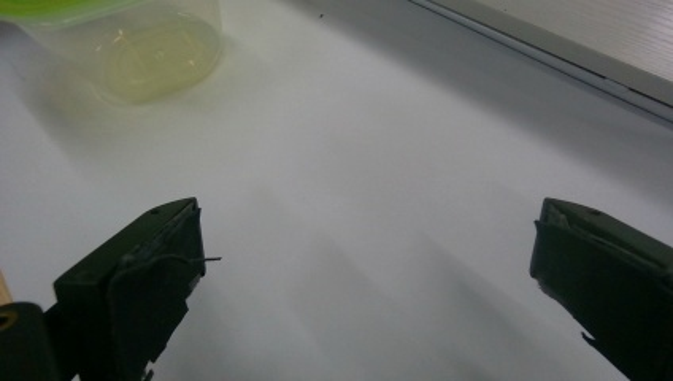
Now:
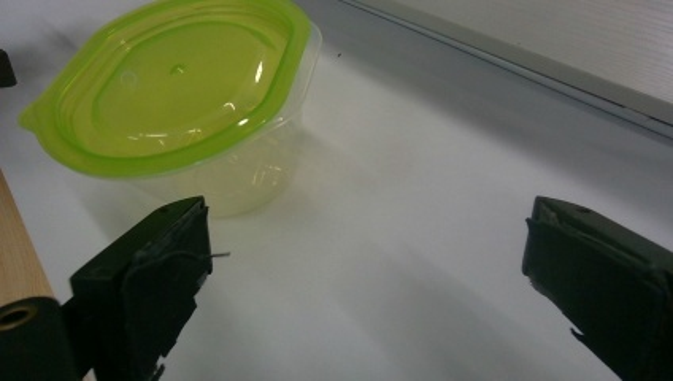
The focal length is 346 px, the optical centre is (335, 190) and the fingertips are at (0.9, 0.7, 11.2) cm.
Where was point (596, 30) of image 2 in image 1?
[581, 1]
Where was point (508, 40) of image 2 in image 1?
[491, 5]
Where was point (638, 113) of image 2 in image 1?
[620, 85]
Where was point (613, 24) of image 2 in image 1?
out of view
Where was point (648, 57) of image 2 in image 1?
[632, 30]
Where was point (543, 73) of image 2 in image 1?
[516, 37]
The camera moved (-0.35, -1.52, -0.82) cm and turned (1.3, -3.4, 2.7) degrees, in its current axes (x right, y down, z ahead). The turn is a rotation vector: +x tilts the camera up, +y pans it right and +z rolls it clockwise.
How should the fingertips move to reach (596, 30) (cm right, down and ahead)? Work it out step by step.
In image 1: (581, 1)
Lens distortion: small
Without the rotation = (581, 1) rotated by (-1.3, 3.4, -2.7) degrees = (600, -9)
Shift in y = -9 - 30 = -39 px
Pixels from centre = -9 - 190 = -199 px
Depth = (focal length * move down - pixels from centre * move ahead) / shift = (346 * (-1.52) - (-199) * (-0.82)) / (-39) = (-525.92 - 163.18) / (-39) = -689.1 / (-39) = 17.7 cm
Right of the camera = (x - centre x) * depth / focal length = (596 - 335) * 17.7 / 346 = 13.4 cm
Down from the camera = (y - centre y) * depth / focal length = (30 - 190) * 17.7 / 346 = -8.2 cm
From the fingertips = (right, down, depth) - fingertips = (13.4, -8.2, 17.7) - (0.9, 0.7, 11.2) = (12.5, -8.9, 6.5) cm
Would closing now pinch that exact spot? no
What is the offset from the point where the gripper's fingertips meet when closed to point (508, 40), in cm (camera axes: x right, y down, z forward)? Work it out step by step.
In image 1: (491, 5)
Lens distortion: small
Without the rotation = (491, 5) rotated by (-1.3, 3.4, -2.7) degrees = (505, 2)
Shift in y = 2 - 40 = -38 px
Pixels from centre = 2 - 190 = -188 px
Depth = (focal length * move down - pixels from centre * move ahead) / shift = (346 * (-1.52) - (-188) * (-0.82)) / (-38) = (-525.92 - 154.16) / (-38) = -680.08 / (-38) = 17.9 cm
Right of the camera = (x - centre x) * depth / focal length = (508 - 335) * 17.9 / 346 = 8.9 cm
Down from the camera = (y - centre y) * depth / focal length = (40 - 190) * 17.9 / 346 = -7.8 cm
From the fingertips = (right, down, depth) - fingertips = (8.9, -7.8, 17.9) - (0.9, 0.7, 11.2) = (8.0, -8.5, 6.7) cm
Would closing now pinch that exact spot? no
